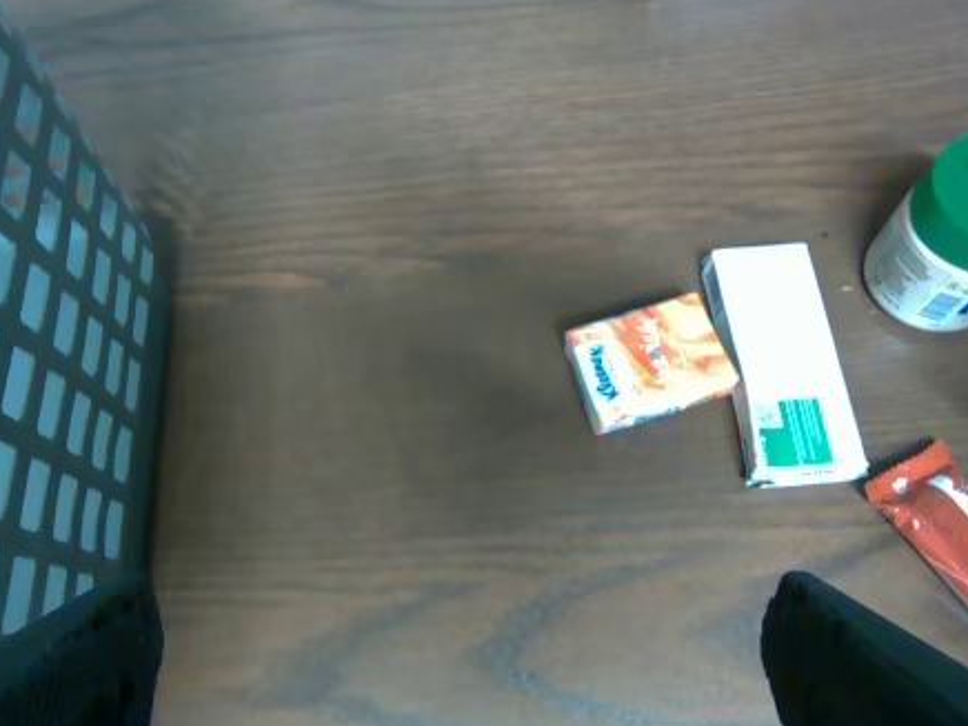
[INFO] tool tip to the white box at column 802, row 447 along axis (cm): 22
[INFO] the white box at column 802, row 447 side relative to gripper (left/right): right
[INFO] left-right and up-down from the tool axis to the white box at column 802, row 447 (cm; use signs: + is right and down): (16, 12)
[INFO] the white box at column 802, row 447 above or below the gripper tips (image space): above
